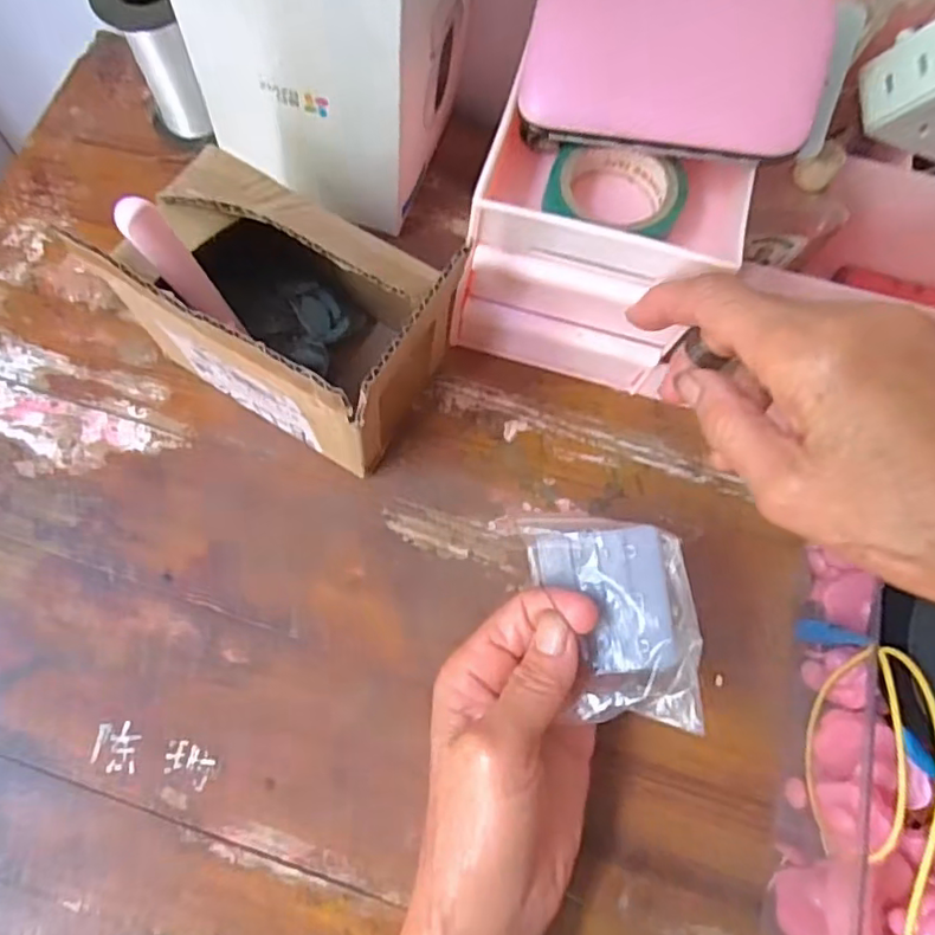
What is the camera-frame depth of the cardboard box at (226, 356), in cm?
31.5
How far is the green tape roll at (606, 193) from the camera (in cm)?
27.7
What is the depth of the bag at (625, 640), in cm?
27.7
